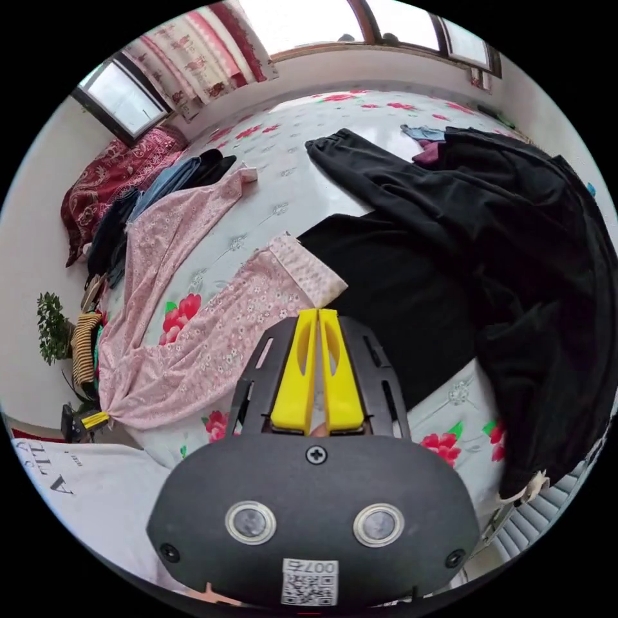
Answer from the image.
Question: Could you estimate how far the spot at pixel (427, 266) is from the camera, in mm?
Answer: Its depth is about 235 mm.

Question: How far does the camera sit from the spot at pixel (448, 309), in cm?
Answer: About 21.6 cm from the camera.

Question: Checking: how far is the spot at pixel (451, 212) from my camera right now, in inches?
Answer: The camera is 8.0 in from the spot at pixel (451, 212).

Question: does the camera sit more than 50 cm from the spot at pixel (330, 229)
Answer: nope

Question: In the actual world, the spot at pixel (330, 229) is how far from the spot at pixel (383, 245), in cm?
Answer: It's about 9.5 cm.

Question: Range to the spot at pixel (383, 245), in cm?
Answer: It's about 26.0 cm away.

